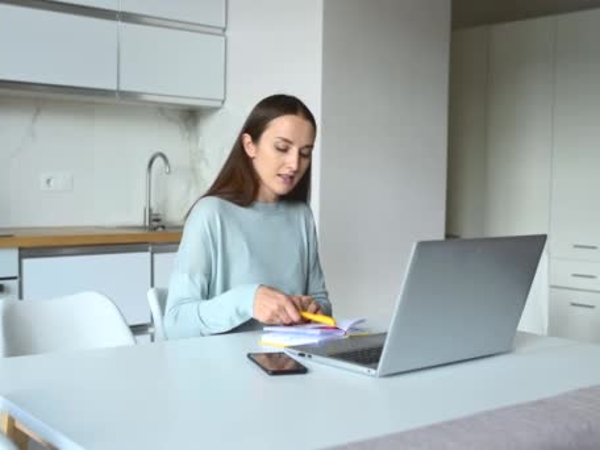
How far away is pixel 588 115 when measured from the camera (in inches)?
169

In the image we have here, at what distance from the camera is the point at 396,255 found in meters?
3.63

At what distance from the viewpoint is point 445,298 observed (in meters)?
1.32

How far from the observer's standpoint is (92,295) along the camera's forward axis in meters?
1.92

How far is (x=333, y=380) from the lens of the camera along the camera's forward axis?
1300 millimetres

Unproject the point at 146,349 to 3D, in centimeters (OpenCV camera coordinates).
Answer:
(-31, 25, 153)

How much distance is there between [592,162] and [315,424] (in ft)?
12.0

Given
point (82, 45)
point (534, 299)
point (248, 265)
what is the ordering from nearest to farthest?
point (248, 265)
point (534, 299)
point (82, 45)

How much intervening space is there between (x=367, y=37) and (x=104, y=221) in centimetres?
161

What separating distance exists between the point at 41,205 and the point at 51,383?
2550mm

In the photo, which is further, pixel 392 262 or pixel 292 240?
pixel 392 262

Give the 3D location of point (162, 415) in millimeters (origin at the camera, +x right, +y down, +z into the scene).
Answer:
(-197, 272, 1073)

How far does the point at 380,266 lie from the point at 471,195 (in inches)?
60.5

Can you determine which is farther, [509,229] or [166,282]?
[509,229]

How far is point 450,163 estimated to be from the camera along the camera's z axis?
16.3ft

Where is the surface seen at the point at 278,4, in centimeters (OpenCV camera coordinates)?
(-10, -102, 350)

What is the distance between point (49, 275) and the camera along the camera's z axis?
10.1ft

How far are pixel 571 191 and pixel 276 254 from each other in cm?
289

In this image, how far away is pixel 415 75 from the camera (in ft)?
12.1

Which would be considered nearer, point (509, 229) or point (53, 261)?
point (53, 261)

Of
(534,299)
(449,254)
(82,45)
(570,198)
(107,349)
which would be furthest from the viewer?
(570,198)

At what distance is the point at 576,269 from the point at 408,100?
1515mm

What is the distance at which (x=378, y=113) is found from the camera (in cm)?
351
